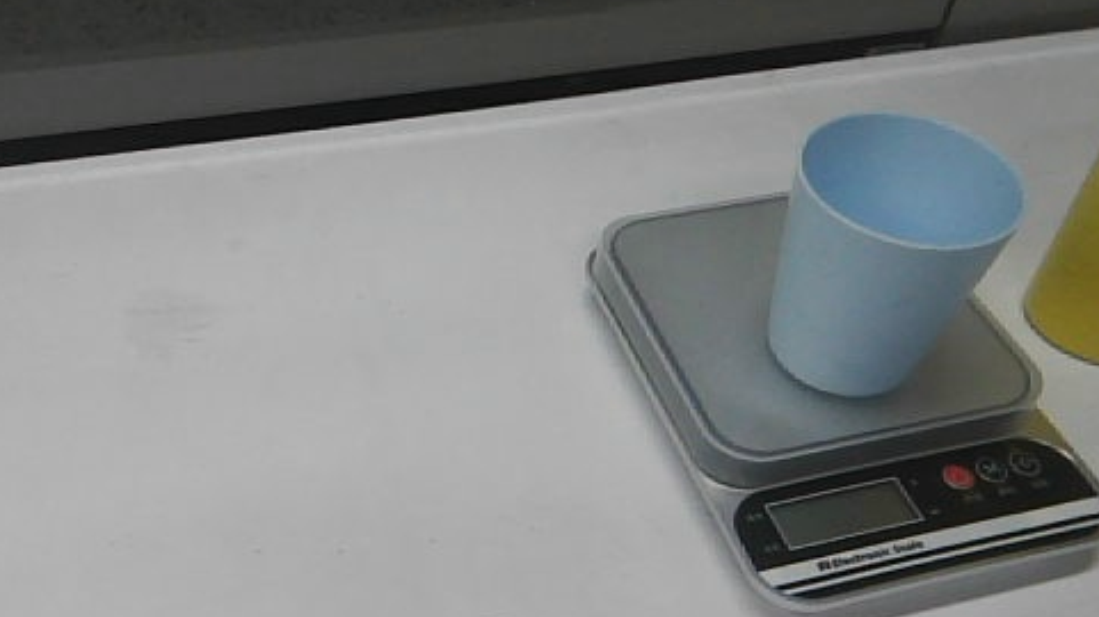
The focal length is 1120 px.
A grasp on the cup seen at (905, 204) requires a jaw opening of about 7 centimeters.
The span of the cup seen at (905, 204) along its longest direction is 10 centimeters.
